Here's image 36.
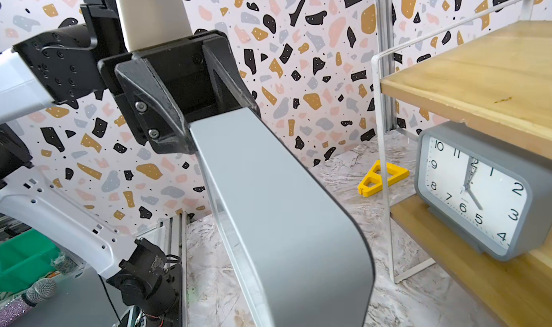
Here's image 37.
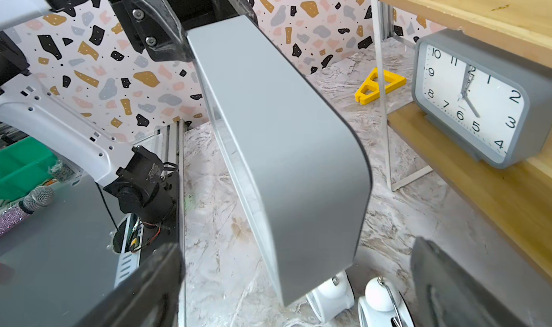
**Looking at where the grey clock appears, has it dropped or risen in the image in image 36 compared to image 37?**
dropped

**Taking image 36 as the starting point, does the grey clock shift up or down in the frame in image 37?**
up

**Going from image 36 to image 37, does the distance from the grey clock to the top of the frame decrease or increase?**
decrease

